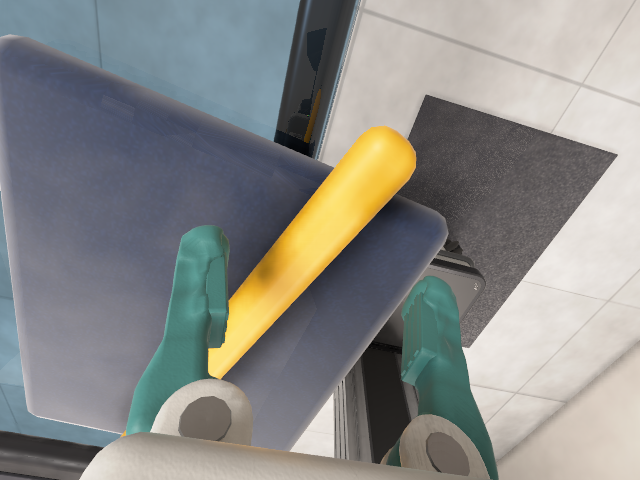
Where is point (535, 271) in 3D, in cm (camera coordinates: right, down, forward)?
(77.3, 11.3, 108.2)

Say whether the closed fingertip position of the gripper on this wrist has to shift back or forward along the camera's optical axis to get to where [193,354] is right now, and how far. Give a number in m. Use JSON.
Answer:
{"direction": "back", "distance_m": 0.053}

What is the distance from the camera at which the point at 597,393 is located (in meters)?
1.362

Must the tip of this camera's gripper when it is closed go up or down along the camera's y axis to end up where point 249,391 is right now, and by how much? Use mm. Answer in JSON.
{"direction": "down", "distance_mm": 96}

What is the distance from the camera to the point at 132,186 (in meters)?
0.139

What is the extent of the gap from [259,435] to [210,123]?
0.242 metres

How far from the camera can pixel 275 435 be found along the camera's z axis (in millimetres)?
249

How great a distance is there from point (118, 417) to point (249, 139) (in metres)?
0.245

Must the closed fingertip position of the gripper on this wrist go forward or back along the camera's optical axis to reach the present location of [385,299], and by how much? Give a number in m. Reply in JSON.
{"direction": "forward", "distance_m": 0.051}

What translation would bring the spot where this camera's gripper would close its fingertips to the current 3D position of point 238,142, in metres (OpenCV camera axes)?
(-0.036, -0.056, 0.010)

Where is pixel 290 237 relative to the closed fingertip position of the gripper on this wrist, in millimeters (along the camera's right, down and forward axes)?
(-13, -14, 9)

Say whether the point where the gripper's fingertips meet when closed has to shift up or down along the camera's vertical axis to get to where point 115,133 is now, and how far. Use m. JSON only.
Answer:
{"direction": "up", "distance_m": 0.058}

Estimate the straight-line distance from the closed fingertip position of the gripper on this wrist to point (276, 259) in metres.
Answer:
0.025

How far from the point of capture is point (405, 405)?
767mm

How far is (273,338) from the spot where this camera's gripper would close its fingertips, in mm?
88

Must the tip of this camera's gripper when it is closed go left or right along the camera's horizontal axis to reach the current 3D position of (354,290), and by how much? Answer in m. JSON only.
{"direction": "right", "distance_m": 0.019}

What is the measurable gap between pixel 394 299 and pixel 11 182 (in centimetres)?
19.8

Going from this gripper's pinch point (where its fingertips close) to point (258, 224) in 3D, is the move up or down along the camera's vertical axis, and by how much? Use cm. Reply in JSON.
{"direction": "up", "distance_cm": 2.1}

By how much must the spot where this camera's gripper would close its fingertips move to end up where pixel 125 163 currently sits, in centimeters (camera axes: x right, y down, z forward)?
(-8.7, -4.7, 1.1)

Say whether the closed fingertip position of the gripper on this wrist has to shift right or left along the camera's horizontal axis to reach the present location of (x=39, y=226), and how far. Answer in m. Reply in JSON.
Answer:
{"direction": "left", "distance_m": 0.140}
